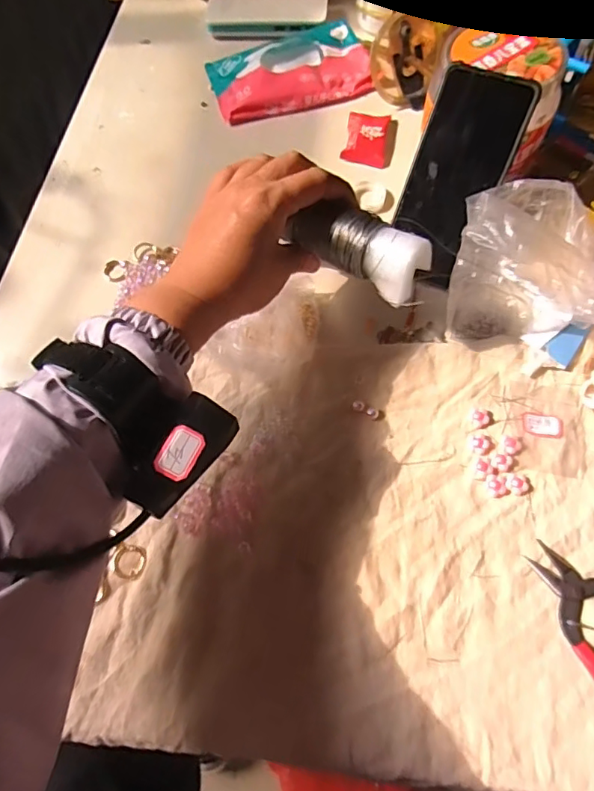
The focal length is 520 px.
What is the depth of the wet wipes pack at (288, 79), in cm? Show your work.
Opposite edges: (216, 102), (368, 51)
Physical size across the line of sight ≈ 17.6 cm
Apparent size = √((368 - 216)² + (102 - 51)²) = 160 px
Distance = focal length × physical size / apparent size = 520 × 17.6 / 160 = 57.2 cm
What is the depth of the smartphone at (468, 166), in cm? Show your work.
Opposite edges: (503, 74), (418, 279)
Physical size across the line of sight ≈ 18.1 cm
Apparent size = √((503 - 418)² + (279 - 74)²) = 222 px
Distance = focal length × physical size / apparent size = 520 × 18.1 / 222 = 42.4 cm
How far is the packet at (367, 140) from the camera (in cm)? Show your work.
Opposite edges: (388, 115), (375, 168)
Physical size across the line of sight ≈ 5.5 cm
Apparent size = √((388 - 375)² + (168 - 115)²) = 55 px
Distance = focal length × physical size / apparent size = 520 × 5.5 / 55 = 52.0 cm
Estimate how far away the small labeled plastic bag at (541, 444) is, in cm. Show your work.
Opposite edges: (544, 385), (544, 473)
Physical size across the line of sight ≈ 6.5 cm
Apparent size = 473 - 385 = 88 px
Distance = focal length × physical size / apparent size = 520 × 6.5 / 88 = 38.4 cm
